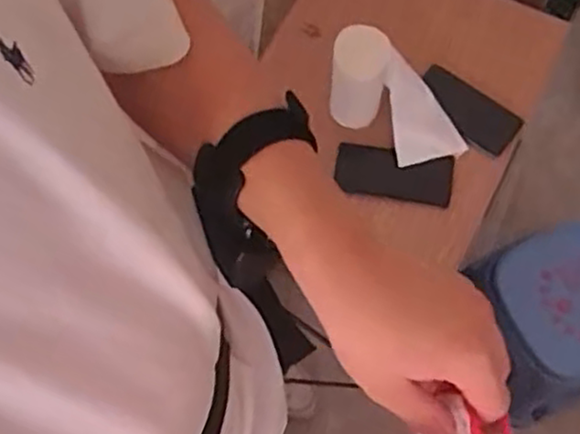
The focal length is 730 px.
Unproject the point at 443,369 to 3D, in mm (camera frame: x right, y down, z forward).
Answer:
(79, 78, 372)

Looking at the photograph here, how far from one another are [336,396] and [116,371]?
111.8 centimetres

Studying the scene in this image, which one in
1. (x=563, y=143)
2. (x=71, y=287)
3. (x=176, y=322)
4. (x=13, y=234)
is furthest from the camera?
(x=563, y=143)

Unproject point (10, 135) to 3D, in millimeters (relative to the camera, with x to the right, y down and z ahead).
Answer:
(-95, -28, 249)

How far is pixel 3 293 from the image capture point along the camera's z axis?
256 mm

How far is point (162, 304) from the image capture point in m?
0.354

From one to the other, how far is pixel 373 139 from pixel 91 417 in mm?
804

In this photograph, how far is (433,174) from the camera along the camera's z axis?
3.491ft

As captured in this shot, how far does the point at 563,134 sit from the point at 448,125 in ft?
2.756

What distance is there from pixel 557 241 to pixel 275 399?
0.841 m

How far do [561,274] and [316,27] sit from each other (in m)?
0.582

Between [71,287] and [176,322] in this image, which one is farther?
[176,322]

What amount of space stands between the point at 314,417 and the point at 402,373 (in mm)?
1058

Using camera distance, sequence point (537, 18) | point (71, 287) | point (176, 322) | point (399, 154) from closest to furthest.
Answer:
point (71, 287) < point (176, 322) < point (399, 154) < point (537, 18)

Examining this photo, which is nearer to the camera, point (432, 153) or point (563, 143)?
point (432, 153)

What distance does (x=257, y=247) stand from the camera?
44.0 centimetres

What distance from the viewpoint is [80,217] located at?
0.940ft

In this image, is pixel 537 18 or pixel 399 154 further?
pixel 537 18

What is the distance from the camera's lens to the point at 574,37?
1.845 meters

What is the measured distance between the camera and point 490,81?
1.198m

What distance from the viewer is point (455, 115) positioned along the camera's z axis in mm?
1084

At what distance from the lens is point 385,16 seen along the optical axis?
3.946 ft

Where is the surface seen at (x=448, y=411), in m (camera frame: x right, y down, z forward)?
(0.088, 0.108, 0.400)
